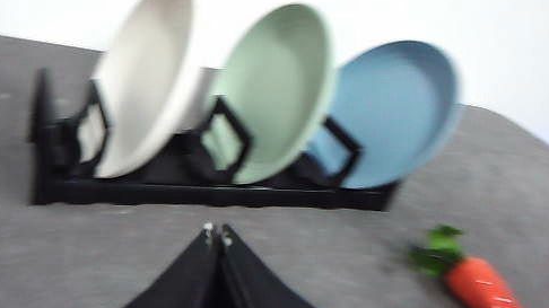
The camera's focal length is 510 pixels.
The carrot at (491, 301) lies at roughly 0.472 metres from the camera.
In the tool frame, the up-or-down offset from the tool line to the carrot at (491, 301) is 0.234 metres down.
Measured sideways from the fingers, the position of the carrot at (491, 301) is 0.250 metres to the right.
